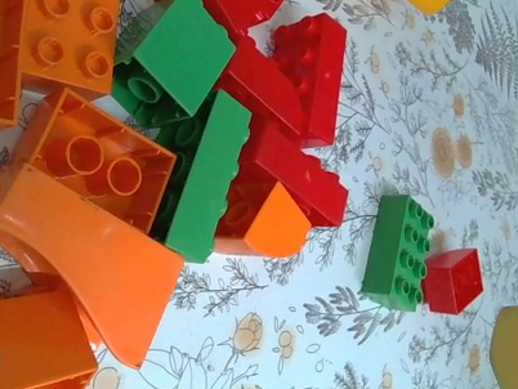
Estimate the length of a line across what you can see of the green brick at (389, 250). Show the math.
Real size ≈ 3.5 cm
Opposite edges: (370, 247), (424, 256)
Size in the image = √((424 − 370)² + (256 − 247)²) = 55 px
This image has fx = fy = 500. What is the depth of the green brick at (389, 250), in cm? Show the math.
Depth = focal length × real size / size in the image = 500 × 3.5 / 55 = 31.8 cm
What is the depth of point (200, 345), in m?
0.212
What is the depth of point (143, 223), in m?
0.175
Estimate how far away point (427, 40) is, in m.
0.392
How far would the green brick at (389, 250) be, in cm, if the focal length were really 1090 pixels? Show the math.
Depth = focal length × real size / size in the image = 1090 × 3.5 / 55 = 69.4 cm
